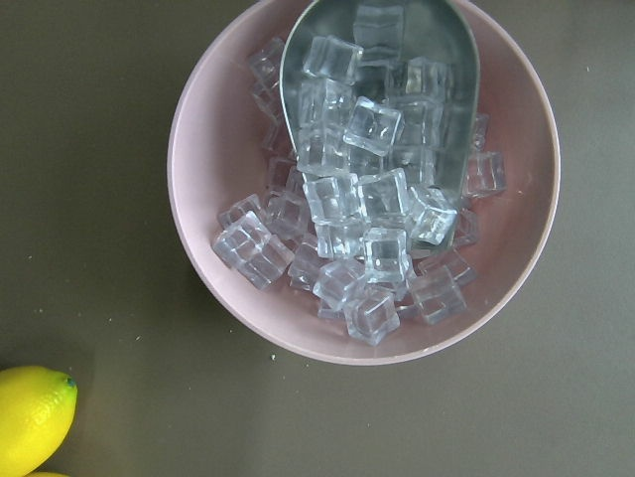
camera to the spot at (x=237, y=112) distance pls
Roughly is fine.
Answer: The depth is 11 inches.
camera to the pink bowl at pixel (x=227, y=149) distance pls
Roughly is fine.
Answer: The depth is 11 inches.
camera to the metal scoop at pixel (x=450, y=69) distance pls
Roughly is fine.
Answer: The depth is 9 inches.
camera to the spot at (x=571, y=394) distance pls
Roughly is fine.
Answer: The depth is 13 inches.
